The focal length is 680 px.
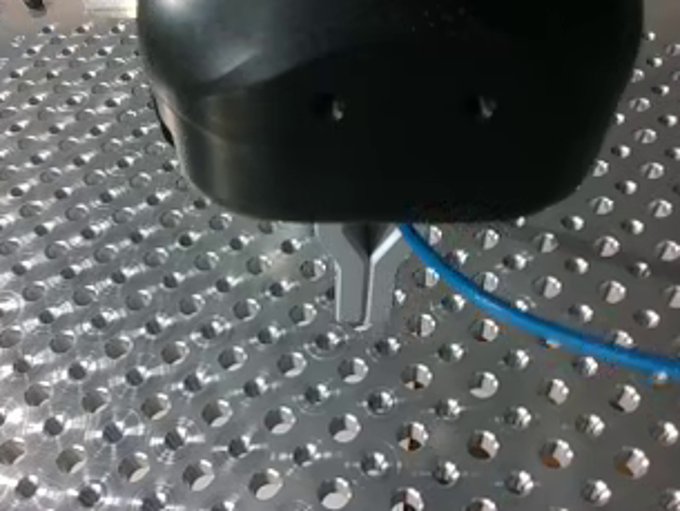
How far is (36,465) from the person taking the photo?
7.93 inches

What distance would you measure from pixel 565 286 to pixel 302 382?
9.4cm

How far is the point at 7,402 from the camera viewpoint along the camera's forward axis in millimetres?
216

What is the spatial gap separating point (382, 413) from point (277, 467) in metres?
0.036

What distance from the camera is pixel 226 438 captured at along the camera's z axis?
20.3cm

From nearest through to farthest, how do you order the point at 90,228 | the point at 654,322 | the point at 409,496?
the point at 409,496 → the point at 654,322 → the point at 90,228

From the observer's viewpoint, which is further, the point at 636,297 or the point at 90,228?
the point at 90,228

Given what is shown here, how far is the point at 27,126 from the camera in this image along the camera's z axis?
0.310 m

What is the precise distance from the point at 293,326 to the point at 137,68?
176 millimetres

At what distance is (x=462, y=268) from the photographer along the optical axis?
0.787 feet

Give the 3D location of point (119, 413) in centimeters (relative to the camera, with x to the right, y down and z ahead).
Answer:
(-7.0, 5.0, 21.1)

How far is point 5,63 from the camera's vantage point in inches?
13.65

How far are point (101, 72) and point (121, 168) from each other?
74 mm

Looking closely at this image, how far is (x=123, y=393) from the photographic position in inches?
8.48

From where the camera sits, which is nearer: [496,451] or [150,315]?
[496,451]

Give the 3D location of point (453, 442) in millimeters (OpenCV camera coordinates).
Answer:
(33, 55, 199)

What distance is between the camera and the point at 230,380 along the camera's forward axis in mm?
216

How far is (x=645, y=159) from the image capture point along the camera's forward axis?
268 mm

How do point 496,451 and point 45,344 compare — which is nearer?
point 496,451

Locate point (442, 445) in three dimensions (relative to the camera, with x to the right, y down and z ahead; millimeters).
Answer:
(30, 56, 199)

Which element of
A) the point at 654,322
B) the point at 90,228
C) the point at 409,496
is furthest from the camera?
the point at 90,228

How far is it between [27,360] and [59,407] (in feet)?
0.078

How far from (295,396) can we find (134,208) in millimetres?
110
